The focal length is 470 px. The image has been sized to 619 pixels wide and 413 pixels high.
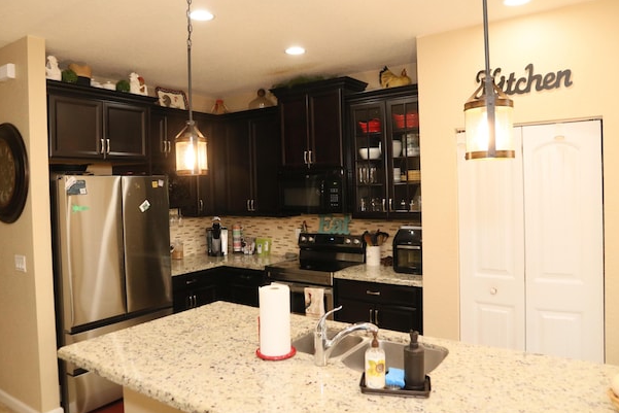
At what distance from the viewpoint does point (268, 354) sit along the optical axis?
190cm

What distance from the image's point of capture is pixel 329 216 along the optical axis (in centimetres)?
453

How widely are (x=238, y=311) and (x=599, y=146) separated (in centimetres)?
225

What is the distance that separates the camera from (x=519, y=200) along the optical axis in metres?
2.93

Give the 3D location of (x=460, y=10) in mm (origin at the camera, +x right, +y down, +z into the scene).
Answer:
(892, -1153, 2768)

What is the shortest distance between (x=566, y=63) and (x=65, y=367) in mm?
3783

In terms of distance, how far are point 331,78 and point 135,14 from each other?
1.83 meters

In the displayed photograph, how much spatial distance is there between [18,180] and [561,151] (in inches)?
137

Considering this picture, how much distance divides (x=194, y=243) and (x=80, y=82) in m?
2.07

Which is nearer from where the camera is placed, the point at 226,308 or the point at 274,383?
the point at 274,383

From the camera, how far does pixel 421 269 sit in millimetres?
3532

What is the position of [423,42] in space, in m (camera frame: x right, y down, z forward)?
(0.78, -1.12, 3.22)

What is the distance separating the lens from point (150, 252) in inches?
147

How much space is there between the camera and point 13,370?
3.42 meters

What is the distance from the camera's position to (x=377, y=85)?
414 cm

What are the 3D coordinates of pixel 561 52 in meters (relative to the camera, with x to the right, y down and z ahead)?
(1.47, -0.90, 2.75)

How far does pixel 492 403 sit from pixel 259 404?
2.42ft

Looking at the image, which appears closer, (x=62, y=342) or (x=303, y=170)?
(x=62, y=342)

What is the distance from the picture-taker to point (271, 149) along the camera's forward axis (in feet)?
14.7

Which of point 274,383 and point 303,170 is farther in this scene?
point 303,170

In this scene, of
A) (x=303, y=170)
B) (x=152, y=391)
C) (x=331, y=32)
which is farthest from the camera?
(x=303, y=170)

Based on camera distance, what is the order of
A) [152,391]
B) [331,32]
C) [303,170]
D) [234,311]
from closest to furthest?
[152,391]
[234,311]
[331,32]
[303,170]

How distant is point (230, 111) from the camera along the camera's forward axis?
5.11 meters
